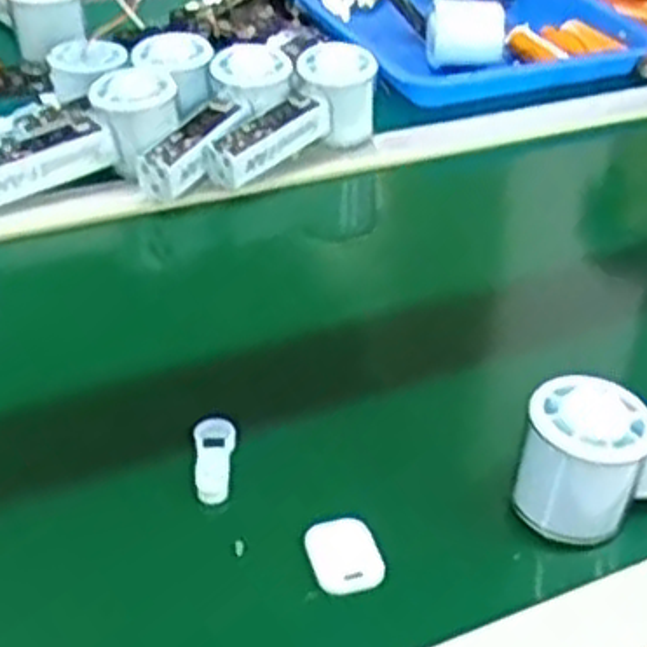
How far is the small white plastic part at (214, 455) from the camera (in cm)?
53.9
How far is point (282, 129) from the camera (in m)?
0.77
